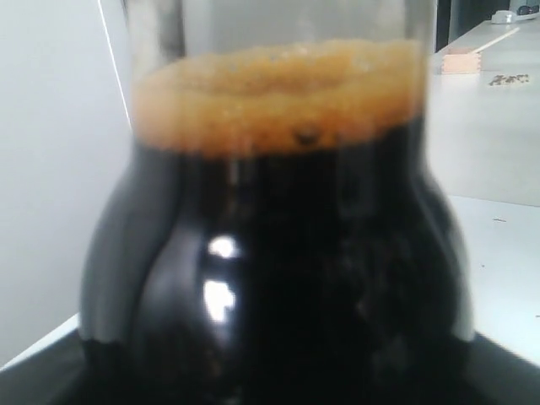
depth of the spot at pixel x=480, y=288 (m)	0.402
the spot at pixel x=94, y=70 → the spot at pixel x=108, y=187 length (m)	0.241
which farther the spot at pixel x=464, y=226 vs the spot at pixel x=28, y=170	spot at pixel x=28, y=170
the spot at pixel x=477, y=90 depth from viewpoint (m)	1.124
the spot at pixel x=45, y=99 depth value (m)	0.758
